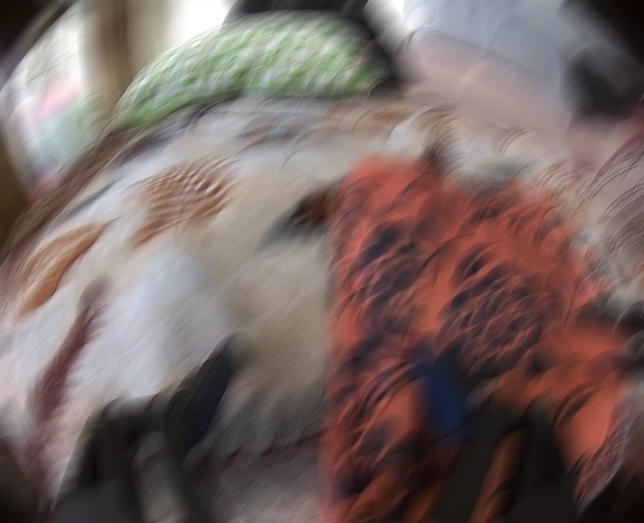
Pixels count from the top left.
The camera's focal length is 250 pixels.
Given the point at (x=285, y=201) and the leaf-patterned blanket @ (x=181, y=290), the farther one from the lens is the point at (x=285, y=201).
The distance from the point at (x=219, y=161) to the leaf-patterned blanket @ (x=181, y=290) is seven inches.
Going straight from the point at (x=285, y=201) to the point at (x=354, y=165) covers three inches.
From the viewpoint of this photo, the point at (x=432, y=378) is three inches away.
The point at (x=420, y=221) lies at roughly five inches from the camera.
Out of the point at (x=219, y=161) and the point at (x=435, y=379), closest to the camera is the point at (x=435, y=379).
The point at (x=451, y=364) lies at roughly four inches from the camera.
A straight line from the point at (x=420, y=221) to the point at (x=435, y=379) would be four inches long.
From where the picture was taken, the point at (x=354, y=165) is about six inches away.
